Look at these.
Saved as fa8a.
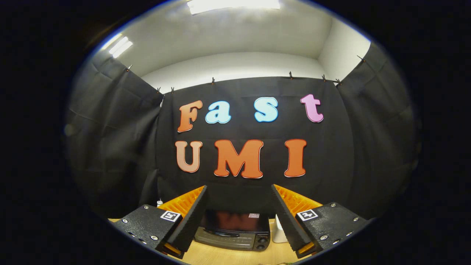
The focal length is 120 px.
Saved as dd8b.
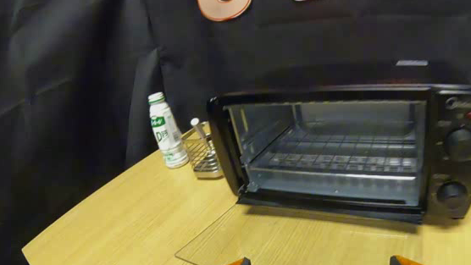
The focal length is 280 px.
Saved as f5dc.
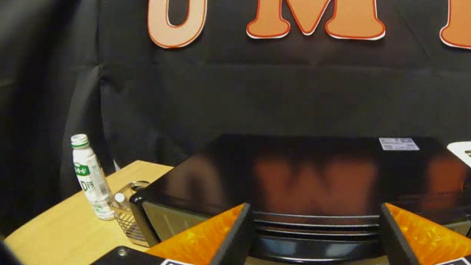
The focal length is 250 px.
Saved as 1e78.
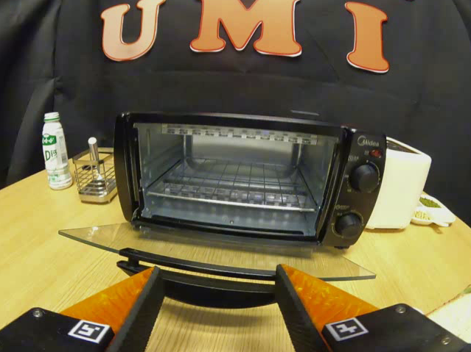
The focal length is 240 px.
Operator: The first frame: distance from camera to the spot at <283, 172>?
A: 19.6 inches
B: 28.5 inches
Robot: B
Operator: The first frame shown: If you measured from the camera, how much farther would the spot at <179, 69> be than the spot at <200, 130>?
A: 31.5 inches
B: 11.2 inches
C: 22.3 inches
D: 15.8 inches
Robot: A
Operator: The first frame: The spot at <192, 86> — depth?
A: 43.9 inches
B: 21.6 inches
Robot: A
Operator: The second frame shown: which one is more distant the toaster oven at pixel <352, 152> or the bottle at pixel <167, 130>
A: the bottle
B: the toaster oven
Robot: A
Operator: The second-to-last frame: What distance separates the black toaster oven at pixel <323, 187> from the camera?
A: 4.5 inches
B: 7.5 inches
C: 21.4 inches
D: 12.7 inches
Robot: B
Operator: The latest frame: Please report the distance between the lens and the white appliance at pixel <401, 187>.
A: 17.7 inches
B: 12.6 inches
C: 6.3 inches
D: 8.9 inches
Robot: B
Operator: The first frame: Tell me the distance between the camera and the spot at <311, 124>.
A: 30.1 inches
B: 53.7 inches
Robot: A
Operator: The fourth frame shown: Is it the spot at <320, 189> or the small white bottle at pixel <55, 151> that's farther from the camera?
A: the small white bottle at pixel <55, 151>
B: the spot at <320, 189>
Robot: A
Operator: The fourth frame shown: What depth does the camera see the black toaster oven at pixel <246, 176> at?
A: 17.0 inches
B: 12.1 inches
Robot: A
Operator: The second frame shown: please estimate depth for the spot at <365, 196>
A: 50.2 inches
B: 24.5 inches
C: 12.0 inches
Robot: C
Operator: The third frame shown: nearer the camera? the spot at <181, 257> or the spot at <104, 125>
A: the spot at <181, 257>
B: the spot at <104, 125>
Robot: A
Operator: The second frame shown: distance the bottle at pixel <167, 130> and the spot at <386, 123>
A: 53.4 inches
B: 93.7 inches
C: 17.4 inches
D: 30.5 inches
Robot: C
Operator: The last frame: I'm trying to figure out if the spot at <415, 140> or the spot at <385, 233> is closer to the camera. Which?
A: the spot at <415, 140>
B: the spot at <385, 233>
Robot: B
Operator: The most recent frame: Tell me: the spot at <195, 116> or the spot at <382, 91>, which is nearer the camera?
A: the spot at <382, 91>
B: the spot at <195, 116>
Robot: B
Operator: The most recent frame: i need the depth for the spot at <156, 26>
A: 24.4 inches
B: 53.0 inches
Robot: A
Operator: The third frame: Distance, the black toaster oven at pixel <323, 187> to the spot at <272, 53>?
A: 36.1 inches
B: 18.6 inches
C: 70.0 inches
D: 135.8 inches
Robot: B
